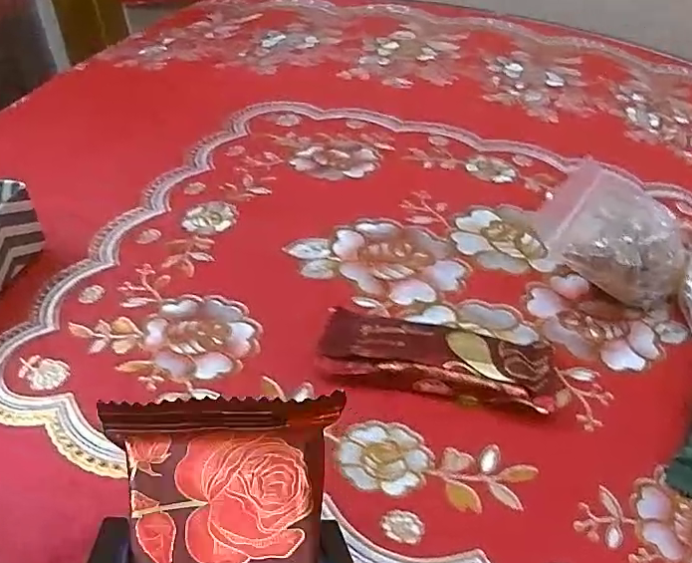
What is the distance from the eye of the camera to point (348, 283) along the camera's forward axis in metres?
0.255

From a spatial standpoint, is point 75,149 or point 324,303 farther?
point 75,149

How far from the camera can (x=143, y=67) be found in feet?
1.573

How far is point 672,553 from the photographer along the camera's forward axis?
0.532 ft

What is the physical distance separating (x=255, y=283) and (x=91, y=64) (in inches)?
14.62

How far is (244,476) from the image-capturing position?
106 mm

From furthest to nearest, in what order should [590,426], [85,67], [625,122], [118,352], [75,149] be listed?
[85,67] > [625,122] > [75,149] > [118,352] > [590,426]

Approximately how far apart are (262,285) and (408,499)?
113mm

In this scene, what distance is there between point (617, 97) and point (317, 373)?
35.9 cm

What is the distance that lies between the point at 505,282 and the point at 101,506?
183mm

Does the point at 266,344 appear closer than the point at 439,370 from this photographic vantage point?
No

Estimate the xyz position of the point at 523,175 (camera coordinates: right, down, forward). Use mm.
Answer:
(99, -60, 327)

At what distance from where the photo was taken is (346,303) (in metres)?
0.246

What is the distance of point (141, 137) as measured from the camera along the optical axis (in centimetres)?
37.1

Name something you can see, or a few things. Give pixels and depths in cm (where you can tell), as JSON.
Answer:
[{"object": "upright rose-print snack packet", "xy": [220, 539], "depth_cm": 9.8}, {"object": "dark red bar", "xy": [439, 360], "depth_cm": 20.7}, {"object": "clear bag", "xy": [618, 240]}]

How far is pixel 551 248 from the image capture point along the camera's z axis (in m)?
0.233

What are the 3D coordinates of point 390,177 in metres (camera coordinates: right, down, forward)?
(0.025, -0.055, 0.321)

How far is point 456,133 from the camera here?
364mm
